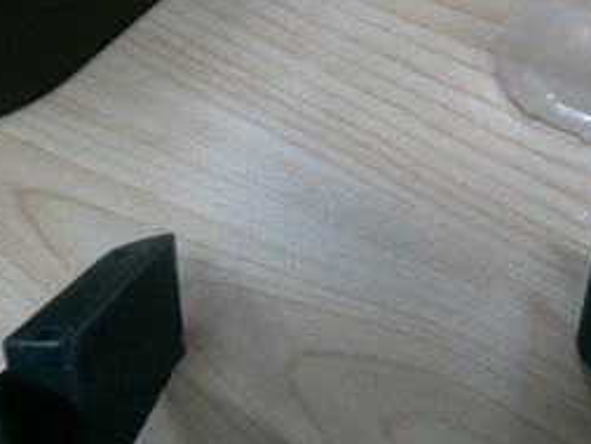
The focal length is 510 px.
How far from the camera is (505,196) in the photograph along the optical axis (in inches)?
4.48

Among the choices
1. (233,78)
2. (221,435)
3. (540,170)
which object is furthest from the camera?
(233,78)

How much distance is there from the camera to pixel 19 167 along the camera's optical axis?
0.126 meters

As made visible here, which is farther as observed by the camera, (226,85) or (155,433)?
(226,85)

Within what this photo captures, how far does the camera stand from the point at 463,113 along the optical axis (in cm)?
12.7

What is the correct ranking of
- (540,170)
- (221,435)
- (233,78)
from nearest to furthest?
(221,435) → (540,170) → (233,78)

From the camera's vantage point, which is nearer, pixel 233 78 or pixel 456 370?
pixel 456 370

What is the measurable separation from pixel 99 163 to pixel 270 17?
64 millimetres

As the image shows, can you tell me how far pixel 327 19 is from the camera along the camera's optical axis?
0.147m

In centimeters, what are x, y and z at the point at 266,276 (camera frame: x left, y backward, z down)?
(0.6, -10.8, 1.1)

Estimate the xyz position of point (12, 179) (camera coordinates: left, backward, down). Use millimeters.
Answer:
(66, -124, -10)

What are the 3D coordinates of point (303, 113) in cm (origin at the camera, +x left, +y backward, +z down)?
(-0.2, -12.9, -2.7)

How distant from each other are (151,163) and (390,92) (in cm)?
6.2

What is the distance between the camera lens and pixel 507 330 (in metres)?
0.098

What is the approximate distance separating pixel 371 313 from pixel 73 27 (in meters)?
0.102

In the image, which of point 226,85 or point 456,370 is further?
point 226,85

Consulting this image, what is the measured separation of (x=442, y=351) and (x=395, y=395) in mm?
13

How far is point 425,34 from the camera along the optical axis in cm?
14.2

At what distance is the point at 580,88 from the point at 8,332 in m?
0.136

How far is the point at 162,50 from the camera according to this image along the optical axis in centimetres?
14.4

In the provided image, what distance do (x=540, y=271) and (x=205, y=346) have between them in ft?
0.233

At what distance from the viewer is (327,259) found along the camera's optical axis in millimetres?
109

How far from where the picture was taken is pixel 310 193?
11.7cm
